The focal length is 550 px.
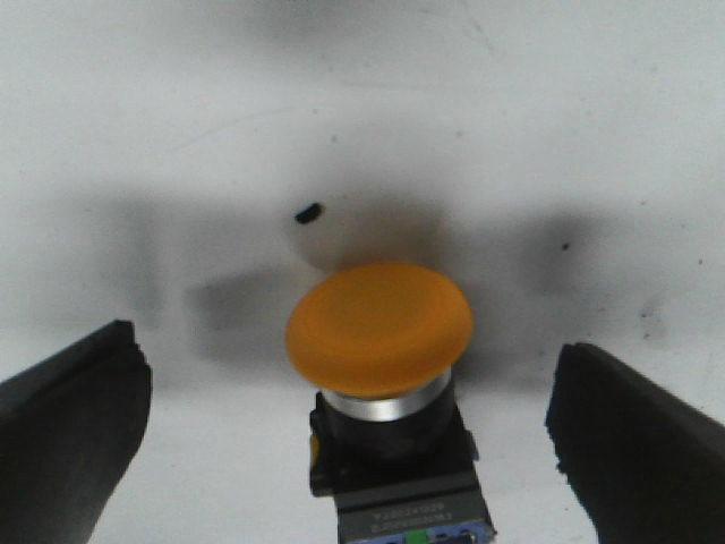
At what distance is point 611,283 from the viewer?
5.22 inches

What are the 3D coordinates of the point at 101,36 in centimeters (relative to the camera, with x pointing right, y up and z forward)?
(-4.9, 3.9, 10.5)

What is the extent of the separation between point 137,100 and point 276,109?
27mm

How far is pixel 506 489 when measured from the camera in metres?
0.159

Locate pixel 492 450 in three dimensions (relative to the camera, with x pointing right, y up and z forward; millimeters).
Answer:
(35, -56, 153)

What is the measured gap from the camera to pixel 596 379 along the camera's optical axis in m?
0.088

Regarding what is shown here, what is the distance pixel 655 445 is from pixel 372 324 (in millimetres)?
50

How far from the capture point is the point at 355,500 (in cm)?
11.6

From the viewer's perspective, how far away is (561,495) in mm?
161

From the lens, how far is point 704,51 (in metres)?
0.111

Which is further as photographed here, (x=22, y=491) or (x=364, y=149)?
(x=364, y=149)

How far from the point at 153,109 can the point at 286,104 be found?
2.6cm

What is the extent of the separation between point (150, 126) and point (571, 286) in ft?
0.328

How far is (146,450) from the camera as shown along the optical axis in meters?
0.146

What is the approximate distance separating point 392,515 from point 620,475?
5.2 centimetres

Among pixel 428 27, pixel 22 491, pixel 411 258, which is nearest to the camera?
pixel 22 491

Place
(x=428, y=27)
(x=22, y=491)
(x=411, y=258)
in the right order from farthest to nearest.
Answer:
1. (x=411, y=258)
2. (x=428, y=27)
3. (x=22, y=491)

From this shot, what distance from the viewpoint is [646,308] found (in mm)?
136

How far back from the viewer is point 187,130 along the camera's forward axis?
113 millimetres

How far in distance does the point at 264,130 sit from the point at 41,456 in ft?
0.225

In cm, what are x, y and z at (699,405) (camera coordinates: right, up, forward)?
(9.0, -4.2, 15.0)

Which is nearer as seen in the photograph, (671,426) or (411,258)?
(671,426)
